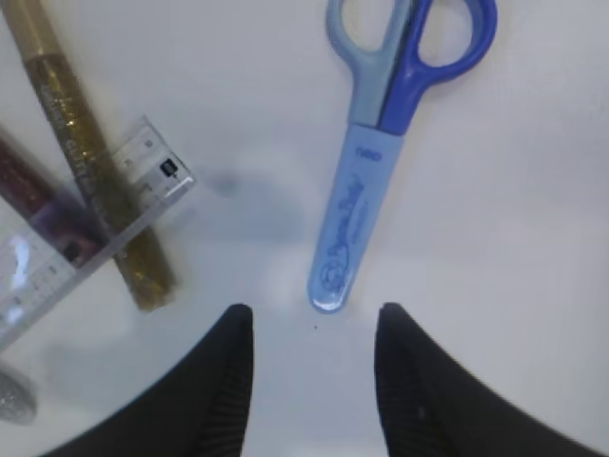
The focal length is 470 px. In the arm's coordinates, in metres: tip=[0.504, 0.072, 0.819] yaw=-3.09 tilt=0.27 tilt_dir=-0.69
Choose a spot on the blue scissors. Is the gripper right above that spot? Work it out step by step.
Blue scissors: at (392, 75)
Where the gripper would land: (340, 286)
Error right in the image ≈ 0.015 m
Error up in the image ≈ 0.073 m
Image right, in the arm's axes = (cos(yaw), sin(yaw)) = (cos(-3.09), sin(-3.09)) = (-0.999, -0.052)
Image up, in the arm's axes = (-sin(yaw), cos(yaw)) = (0.052, -0.999)
Move = error right × image right + error up × image up = 0.015 × (-0.999, -0.052) + 0.073 × (0.052, -0.999) = (-0.011, -0.074) m
Target = tip + move = (0.504, 0.072) + (-0.011, -0.074) = (0.493, -0.002) m
Distance to move = √((-0.011)² + (-0.074)²) = 0.075 m
Lined up (within 0.02 m)? 0.075 ≥ 0.02, so no
